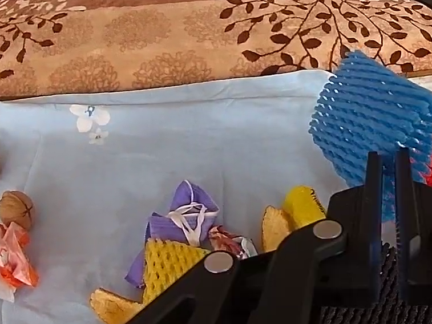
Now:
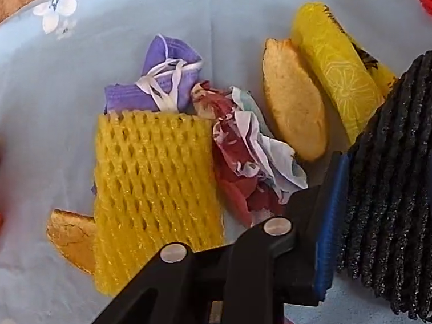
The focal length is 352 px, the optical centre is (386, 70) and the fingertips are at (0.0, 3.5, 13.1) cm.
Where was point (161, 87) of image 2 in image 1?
[189, 224]
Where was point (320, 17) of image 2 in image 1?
[307, 200]
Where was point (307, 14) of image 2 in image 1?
[298, 194]
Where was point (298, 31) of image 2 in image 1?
[290, 204]
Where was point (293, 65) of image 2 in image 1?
[283, 230]
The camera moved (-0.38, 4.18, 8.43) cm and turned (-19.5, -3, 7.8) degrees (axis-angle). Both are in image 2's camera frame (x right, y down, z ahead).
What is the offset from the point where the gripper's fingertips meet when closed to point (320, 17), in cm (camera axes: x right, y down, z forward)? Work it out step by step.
Match in image 1: (307, 200)
Lens distortion: too large to triangulate
Depth ≈ 17.9 cm
Right of the camera = (x - centre x) × depth / focal length = (320 - 386) × 17.9 / 352 = -3.4 cm
Down from the camera = (y - centre y) × depth / focal length = (17 - 70) × 17.9 / 352 = -2.7 cm
From the fingertips = (right, down, depth) - fingertips = (-3.4, -2.7, 17.9) - (0.0, 3.5, 13.1) = (-3.4, -6.2, 4.8) cm
Would closing now pinch that exact spot? no
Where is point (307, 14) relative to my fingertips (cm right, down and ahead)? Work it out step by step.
Match in image 1: (298, 194)
Lens distortion: too large to triangulate
Depth ≈ 18.2 cm
Right of the camera ≈ -4.2 cm
Down from the camera ≈ -3.0 cm
From the fingertips = (right, down, depth) - fingertips = (-4.2, -3.0, 18.2) - (0.0, 3.5, 13.1) = (-4.2, -6.5, 5.1) cm
Would closing now pinch that exact spot? no
